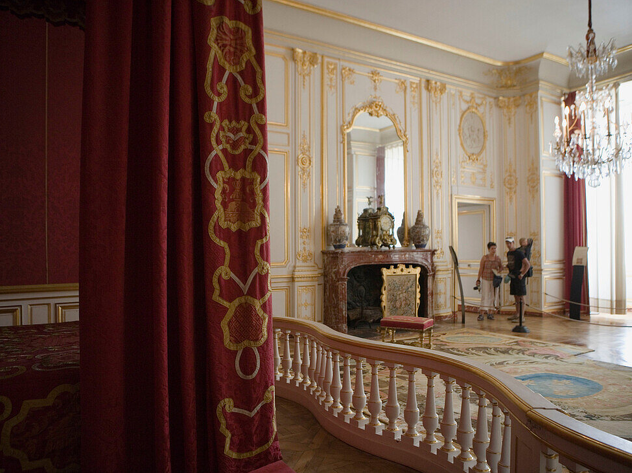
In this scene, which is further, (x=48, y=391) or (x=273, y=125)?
(x=273, y=125)

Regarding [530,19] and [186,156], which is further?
[530,19]

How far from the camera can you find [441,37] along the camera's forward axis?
725 centimetres

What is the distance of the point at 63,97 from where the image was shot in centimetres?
431

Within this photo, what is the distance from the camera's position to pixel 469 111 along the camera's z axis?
8.35 metres

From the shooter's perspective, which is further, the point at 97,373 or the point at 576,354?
the point at 576,354

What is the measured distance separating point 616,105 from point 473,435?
8.58 m

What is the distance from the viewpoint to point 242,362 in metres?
1.58

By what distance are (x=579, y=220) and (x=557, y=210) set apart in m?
0.43

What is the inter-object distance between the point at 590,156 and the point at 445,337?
317 cm

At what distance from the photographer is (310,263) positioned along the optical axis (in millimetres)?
6470

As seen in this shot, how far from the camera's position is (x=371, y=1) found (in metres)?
6.15

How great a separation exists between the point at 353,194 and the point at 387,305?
1861 millimetres

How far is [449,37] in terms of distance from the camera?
728 centimetres

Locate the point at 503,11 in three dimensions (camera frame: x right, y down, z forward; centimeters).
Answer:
(282, -340, 643)

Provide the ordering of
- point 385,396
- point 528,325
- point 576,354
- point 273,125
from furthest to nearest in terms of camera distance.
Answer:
1. point 528,325
2. point 273,125
3. point 576,354
4. point 385,396

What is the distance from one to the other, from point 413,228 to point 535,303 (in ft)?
10.5

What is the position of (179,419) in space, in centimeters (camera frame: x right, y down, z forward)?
(-50, 68, 158)

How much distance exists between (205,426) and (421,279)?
20.3ft

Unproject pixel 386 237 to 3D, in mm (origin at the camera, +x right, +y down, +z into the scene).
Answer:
(1135, 10, 6878)

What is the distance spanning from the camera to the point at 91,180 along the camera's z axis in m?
1.43

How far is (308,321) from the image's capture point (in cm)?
344

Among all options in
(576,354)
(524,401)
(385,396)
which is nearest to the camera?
(524,401)
